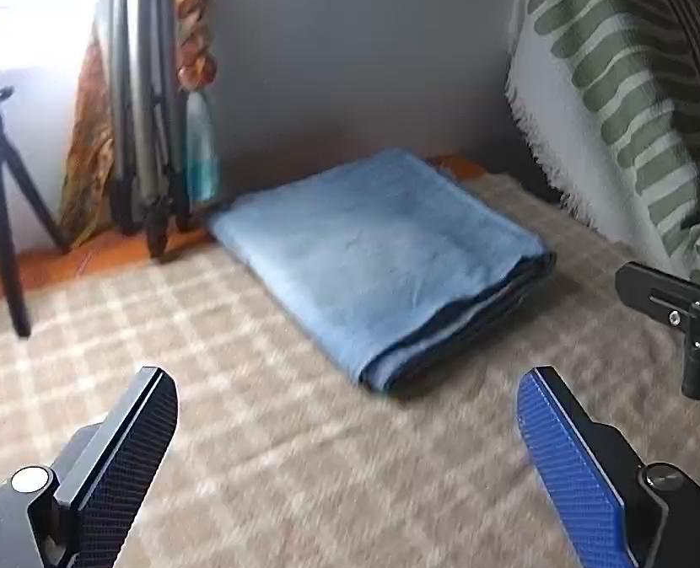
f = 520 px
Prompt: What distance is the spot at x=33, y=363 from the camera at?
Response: Approximately 33.5 centimeters.

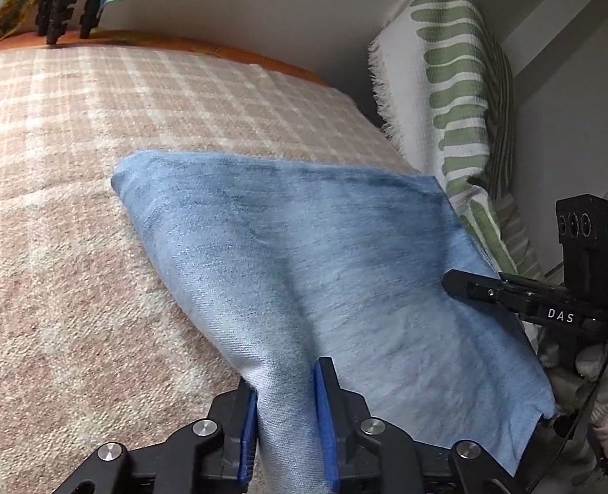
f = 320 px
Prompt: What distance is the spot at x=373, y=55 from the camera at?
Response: Approximately 50.0 centimeters.

